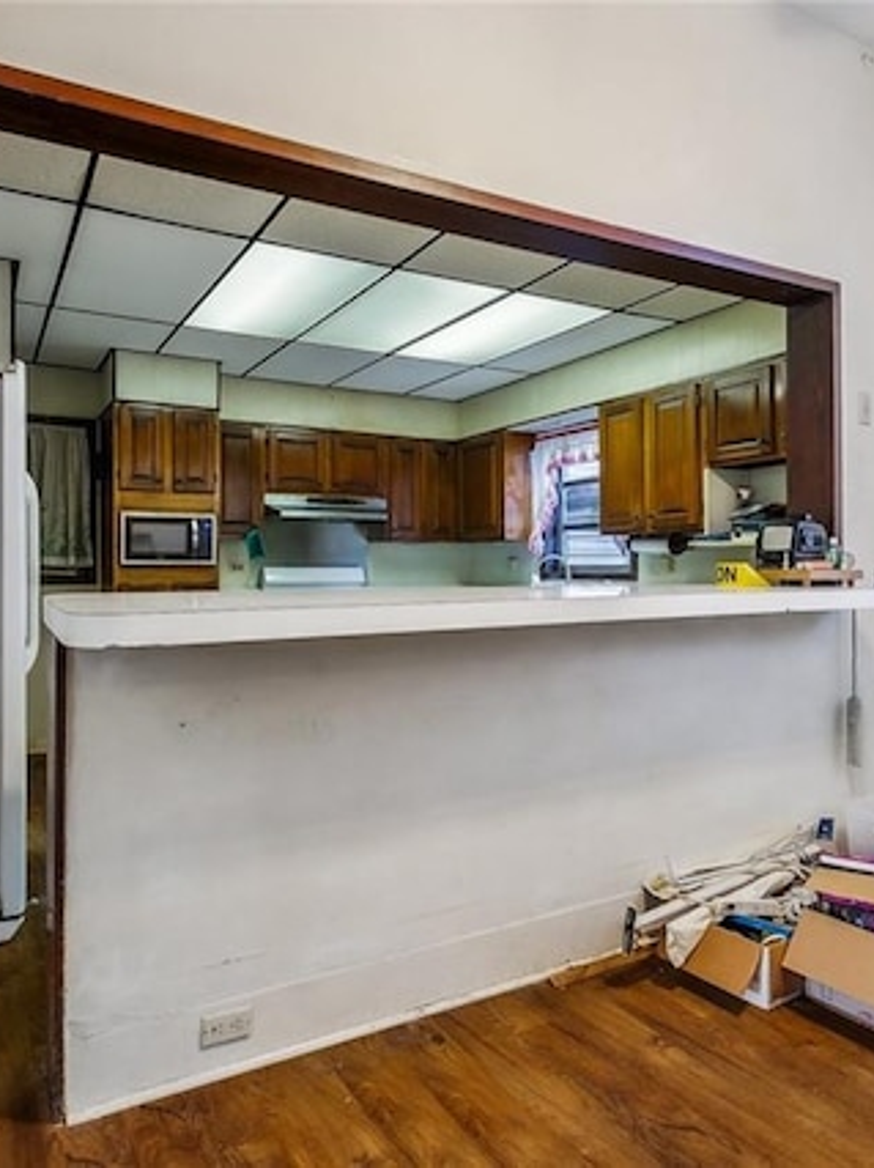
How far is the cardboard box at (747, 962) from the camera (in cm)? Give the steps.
Endpoints: (696, 943), (801, 989)
Real span ≈ 30.3 cm
Apparent span = sqrt((801 - 696)^2 + (989 - 943)^2) = 115 px
Focal length ≈ 840 px
Distance from the camera = focal length * real span / apparent span = 840 * 30.3 / 115 = 221.3 cm
